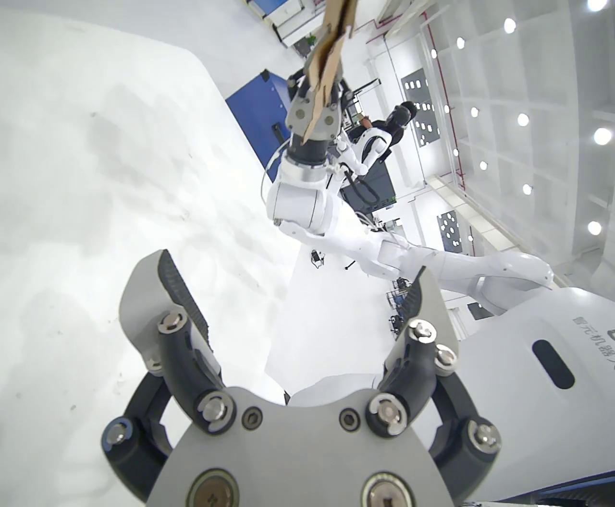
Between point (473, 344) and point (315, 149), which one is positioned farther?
point (473, 344)

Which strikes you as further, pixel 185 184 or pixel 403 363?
pixel 185 184

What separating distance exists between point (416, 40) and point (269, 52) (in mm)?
4141

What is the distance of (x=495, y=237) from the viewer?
5559mm

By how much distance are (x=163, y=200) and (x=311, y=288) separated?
254.0cm

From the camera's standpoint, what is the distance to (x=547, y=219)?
435.4 cm

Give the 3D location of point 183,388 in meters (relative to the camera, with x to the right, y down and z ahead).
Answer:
(-0.034, 0.038, 0.065)

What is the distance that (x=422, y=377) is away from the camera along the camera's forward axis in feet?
0.23

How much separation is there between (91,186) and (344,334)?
10.976ft

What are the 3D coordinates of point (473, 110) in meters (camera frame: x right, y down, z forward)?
(4.133, -3.529, 5.125)

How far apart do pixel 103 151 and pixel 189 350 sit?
33.3 centimetres

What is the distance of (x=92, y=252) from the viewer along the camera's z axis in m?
0.23

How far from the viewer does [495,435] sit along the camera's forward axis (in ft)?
0.20

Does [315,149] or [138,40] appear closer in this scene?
[315,149]

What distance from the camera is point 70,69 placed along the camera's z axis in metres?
0.26

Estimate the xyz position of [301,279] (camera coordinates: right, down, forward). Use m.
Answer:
(0.029, 0.230, 2.662)

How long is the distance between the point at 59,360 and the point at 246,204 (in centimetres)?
43.5

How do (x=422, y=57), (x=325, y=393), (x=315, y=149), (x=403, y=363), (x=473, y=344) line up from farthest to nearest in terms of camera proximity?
(x=422, y=57) → (x=325, y=393) → (x=473, y=344) → (x=315, y=149) → (x=403, y=363)

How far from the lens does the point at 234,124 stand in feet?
2.08

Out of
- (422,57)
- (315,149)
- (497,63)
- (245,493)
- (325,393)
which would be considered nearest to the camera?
(245,493)

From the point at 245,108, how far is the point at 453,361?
824 mm

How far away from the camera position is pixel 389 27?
5574 millimetres

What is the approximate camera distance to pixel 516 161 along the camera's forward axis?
14.961 feet
